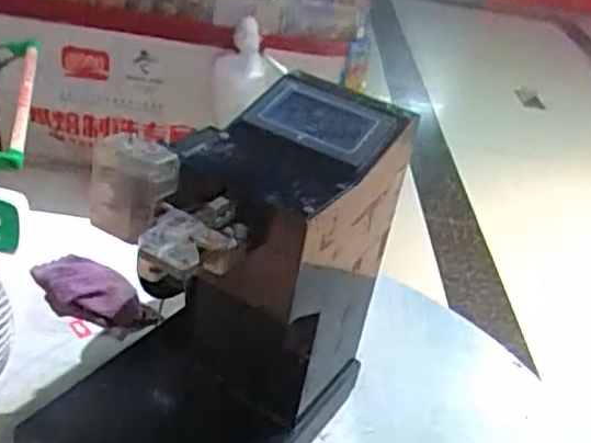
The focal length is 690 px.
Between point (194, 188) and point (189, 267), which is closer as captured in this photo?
point (189, 267)

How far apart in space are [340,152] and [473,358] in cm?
49.7

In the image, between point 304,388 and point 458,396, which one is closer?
point 304,388

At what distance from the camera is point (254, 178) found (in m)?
0.612

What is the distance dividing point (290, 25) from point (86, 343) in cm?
131.1

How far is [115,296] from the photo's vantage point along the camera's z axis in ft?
3.240

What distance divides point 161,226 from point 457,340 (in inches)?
23.72

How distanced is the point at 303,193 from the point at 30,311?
0.583 metres

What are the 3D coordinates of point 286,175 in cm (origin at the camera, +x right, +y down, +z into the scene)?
(-0.8, -4.1, 62.1)

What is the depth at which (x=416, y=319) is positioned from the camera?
41.19 inches

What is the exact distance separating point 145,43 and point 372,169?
203.1cm

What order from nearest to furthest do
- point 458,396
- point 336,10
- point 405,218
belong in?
point 458,396 → point 405,218 → point 336,10

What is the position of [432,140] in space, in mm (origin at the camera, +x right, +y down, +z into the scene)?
(472, -278, 2386)

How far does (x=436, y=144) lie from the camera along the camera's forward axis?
7.834ft

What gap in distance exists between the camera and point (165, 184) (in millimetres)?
626

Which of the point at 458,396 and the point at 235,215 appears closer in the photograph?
the point at 235,215

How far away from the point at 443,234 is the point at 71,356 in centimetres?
202.1

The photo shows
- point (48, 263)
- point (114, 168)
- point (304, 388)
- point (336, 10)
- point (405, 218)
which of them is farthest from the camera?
point (336, 10)

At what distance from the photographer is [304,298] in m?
0.669

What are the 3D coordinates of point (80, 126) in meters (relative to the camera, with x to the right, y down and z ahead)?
(-0.839, -0.370, 2.702)

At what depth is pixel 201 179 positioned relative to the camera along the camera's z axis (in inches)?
24.45

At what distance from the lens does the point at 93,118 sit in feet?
9.014

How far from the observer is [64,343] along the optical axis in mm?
954
